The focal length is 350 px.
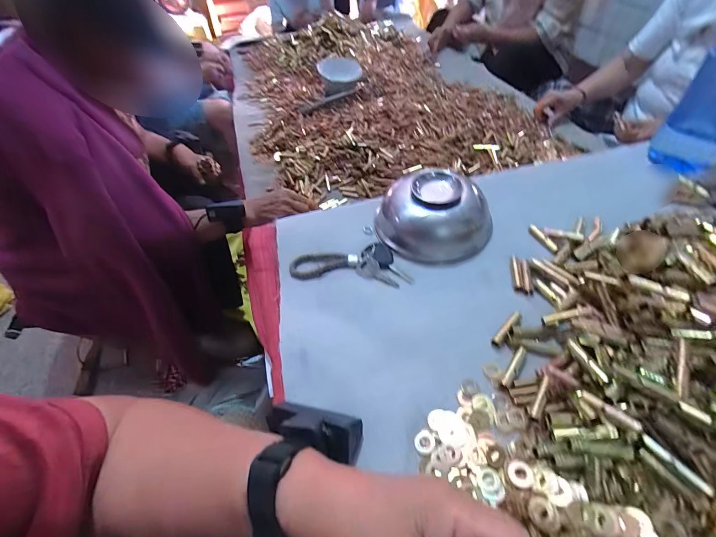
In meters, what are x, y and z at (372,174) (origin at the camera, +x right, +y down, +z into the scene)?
(0.035, -0.227, 0.853)

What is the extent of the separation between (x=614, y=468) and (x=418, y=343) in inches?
6.68

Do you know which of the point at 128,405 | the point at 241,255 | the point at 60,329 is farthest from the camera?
the point at 241,255

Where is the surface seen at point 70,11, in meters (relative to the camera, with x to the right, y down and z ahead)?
(-0.621, -0.554, 0.763)

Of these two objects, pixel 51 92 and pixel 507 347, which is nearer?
pixel 507 347

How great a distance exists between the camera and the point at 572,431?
0.268 metres

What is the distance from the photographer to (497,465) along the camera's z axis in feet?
0.867

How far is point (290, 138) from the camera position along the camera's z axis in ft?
3.252

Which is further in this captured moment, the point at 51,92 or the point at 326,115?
the point at 326,115

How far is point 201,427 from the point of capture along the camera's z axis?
280 millimetres

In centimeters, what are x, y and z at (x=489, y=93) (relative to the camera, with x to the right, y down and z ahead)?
(40.5, -54.1, 109.1)

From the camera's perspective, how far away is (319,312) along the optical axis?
36.9 cm

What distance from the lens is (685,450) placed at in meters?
0.246

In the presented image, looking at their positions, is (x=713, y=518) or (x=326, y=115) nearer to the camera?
(x=713, y=518)

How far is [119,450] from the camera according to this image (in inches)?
10.04

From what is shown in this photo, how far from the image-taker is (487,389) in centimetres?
31.1

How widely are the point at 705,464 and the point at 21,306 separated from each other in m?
1.149

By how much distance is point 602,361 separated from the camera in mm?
294

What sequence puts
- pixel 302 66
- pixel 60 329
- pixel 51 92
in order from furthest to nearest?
1. pixel 302 66
2. pixel 60 329
3. pixel 51 92

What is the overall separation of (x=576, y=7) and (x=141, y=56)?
62.87 inches

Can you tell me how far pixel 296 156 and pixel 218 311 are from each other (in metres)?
0.466

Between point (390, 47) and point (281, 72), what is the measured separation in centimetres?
50.3

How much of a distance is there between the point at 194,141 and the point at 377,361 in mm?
875
